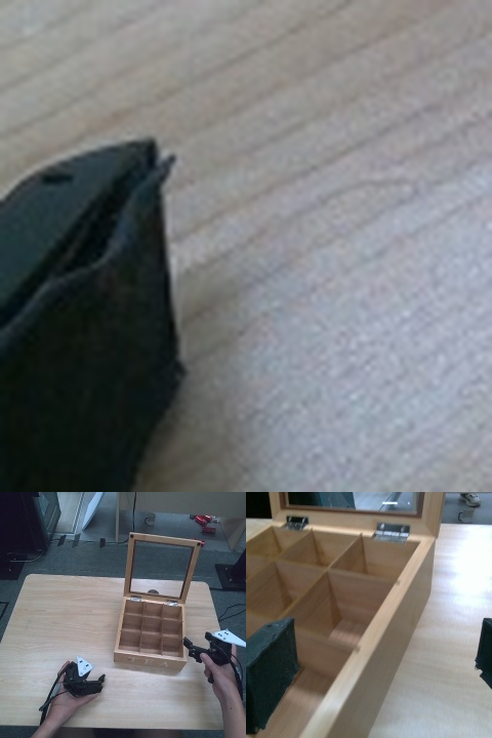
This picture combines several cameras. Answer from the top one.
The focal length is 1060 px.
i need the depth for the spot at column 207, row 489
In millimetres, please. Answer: I'd say 103 mm.
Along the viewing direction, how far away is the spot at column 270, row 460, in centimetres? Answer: That's 10.3 cm.
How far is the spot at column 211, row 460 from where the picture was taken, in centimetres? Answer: Looks like 10.4 cm.
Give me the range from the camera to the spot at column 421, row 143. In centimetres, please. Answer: Maybe 11.4 cm.
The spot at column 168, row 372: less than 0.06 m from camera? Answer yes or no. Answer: no
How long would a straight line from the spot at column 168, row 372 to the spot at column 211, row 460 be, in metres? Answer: 0.009 m
